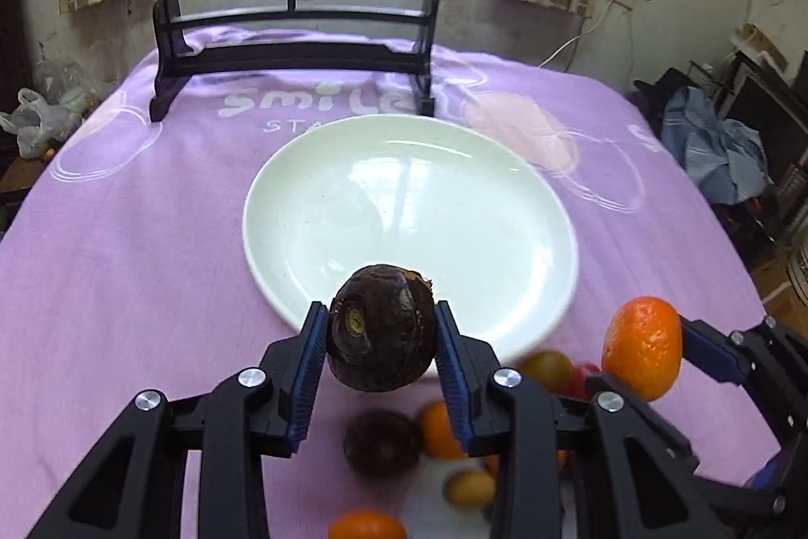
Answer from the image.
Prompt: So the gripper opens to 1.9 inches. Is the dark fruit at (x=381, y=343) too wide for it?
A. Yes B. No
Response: B

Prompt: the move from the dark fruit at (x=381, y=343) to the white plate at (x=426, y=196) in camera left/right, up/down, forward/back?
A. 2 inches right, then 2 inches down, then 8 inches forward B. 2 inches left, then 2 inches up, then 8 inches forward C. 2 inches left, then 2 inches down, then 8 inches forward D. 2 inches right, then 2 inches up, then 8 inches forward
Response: D

